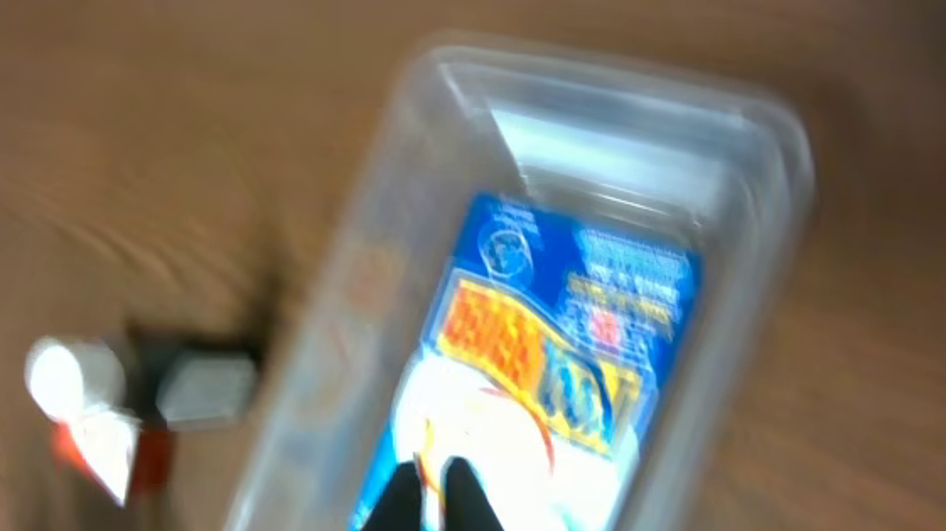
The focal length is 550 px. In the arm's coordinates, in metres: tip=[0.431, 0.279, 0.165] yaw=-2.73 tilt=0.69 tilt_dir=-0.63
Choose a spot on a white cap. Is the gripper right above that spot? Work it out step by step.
White cap: pixel (75, 373)
Going straight down, the gripper lands at: (556, 440)
Offset right in the picture ≈ -0.184 m
Offset up in the picture ≈ 0.023 m
Picture right, in the arm's axes = (cos(yaw), sin(yaw)) = (cos(-2.73), sin(-2.73)) = (-0.916, -0.400)
Picture up, in the arm's axes = (-sin(yaw), cos(yaw)) = (0.400, -0.916)
Move = offset right × picture right + offset up × picture up = -0.184 × (-0.916, -0.400) + 0.023 × (0.400, -0.916) = (0.178, 0.053) m
Target = tip + move = (0.431, 0.279) + (0.178, 0.053) = (0.609, 0.332) m
Length of the move = √(0.178² + 0.053²) = 0.186 m
Lined up (within 0.02 m)? 0.186 ≥ 0.02, so no
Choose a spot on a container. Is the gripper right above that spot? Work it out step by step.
Container: pixel (663, 150)
Going straight down, the gripper lands at: (556, 440)
Offset right in the picture ≈ 0.043 m
Offset up in the picture ≈ 0.101 m
Picture right, in the arm's axes = (cos(yaw), sin(yaw)) = (cos(-2.73), sin(-2.73)) = (-0.916, -0.400)
Picture up, in the arm's axes = (-sin(yaw), cos(yaw)) = (0.400, -0.916)
Move = offset right × picture right + offset up × picture up = 0.043 × (-0.916, -0.400) + 0.101 × (0.400, -0.916) = (0.001, -0.110) m
Target = tip + move = (0.431, 0.279) + (0.001, -0.110) = (0.432, 0.169) m
Length of the move = √(0.001² + (-0.110)²) = 0.110 m
Lined up (within 0.02 m)? 0.110 ≥ 0.02, so no
